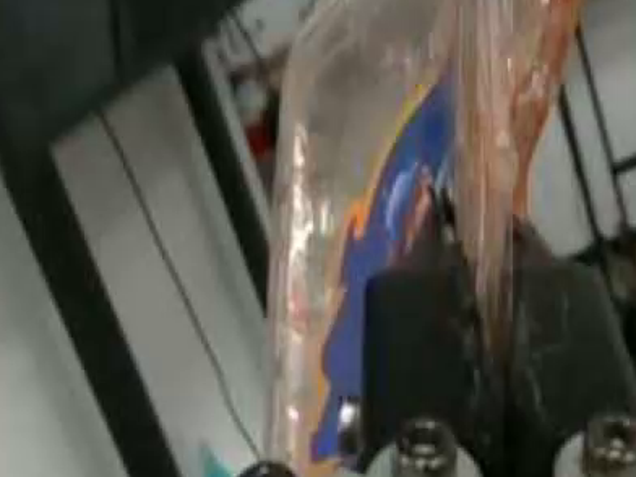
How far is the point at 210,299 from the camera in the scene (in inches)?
54.72

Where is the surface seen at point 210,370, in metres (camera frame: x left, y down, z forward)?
(0.174, 0.164, 1.325)

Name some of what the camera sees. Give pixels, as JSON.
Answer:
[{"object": "clear clamshell tray", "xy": [429, 77]}]

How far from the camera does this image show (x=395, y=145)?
14.8 centimetres

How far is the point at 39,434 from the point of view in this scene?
941 millimetres

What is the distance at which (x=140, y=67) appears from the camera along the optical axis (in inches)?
39.32

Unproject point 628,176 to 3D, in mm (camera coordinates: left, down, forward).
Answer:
(-1216, -183, 3006)

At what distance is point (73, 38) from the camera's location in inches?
34.95

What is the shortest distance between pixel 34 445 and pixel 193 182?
564 mm

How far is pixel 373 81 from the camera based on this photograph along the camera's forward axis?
0.15 m

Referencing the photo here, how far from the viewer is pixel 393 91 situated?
0.494ft

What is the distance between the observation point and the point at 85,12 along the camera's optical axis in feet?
3.00
